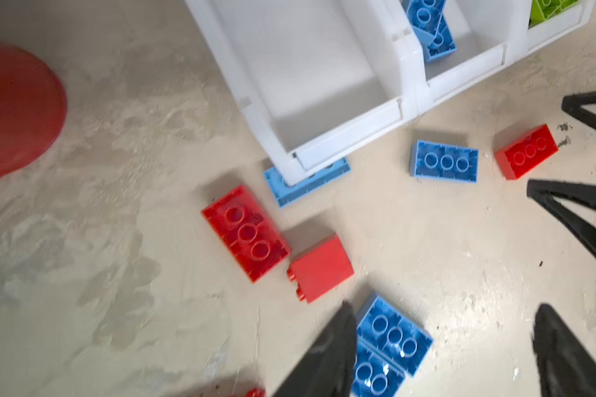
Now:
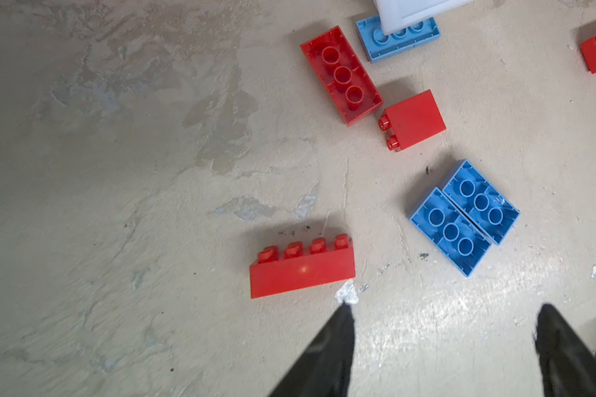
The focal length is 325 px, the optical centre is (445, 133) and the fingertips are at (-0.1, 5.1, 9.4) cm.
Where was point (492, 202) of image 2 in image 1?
[405, 334]
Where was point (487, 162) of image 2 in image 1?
[405, 284]
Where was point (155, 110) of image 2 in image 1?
[46, 293]
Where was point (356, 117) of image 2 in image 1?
[262, 273]
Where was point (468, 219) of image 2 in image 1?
[381, 357]
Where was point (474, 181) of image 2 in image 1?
[387, 316]
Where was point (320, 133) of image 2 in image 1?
[229, 286]
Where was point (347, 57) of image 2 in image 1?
[252, 213]
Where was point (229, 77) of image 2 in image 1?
[129, 244]
